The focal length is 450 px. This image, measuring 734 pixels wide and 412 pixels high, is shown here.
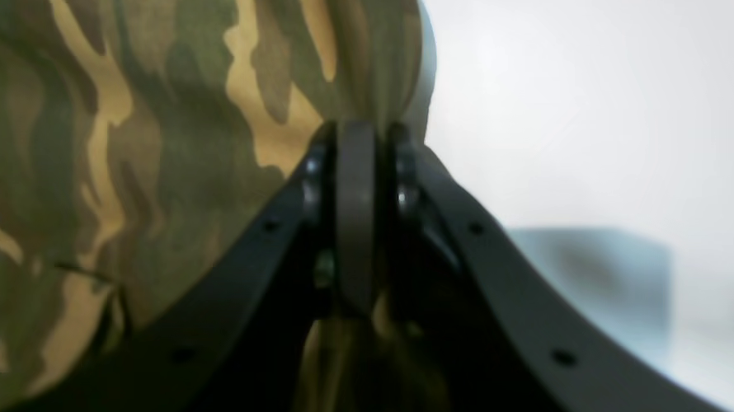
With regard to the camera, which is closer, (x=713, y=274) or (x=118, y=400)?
(x=118, y=400)

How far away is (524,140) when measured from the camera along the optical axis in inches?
4.39

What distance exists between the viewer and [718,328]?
101mm

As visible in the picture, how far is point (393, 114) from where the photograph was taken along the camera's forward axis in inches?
4.45

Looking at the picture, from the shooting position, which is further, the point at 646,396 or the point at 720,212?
the point at 720,212

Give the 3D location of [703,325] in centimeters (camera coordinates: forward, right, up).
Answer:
(10.2, 7.6, -2.7)

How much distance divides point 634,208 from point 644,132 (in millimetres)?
18

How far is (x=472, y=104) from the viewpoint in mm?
114

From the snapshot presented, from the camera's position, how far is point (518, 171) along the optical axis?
11.2 centimetres

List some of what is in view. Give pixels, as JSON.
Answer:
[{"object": "t-shirt", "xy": [91, 104]}]

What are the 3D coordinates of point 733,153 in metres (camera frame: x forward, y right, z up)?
(0.099, 0.082, 0.012)

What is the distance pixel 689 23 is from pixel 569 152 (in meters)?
0.04

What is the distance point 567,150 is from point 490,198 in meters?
0.02

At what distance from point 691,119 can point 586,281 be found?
44mm

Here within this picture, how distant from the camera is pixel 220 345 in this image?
0.06 metres

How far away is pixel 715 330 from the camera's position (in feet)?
0.33

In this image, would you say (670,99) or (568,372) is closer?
(568,372)

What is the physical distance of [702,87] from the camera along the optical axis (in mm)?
101
